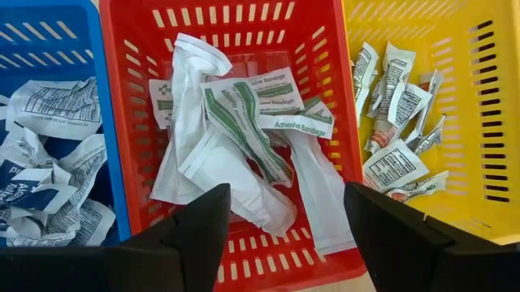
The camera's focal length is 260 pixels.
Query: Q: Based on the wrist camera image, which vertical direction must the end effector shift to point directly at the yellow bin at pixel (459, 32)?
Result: The answer is up.
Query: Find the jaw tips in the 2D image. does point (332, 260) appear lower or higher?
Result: Point (332, 260) is lower in the 2D image.
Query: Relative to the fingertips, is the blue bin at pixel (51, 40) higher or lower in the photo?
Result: The blue bin at pixel (51, 40) is higher in the photo.
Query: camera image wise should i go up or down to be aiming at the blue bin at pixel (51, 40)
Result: Head up to aim at the blue bin at pixel (51, 40).
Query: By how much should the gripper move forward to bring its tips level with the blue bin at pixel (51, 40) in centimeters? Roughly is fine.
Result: The blue bin at pixel (51, 40) is 5 cm ahead.
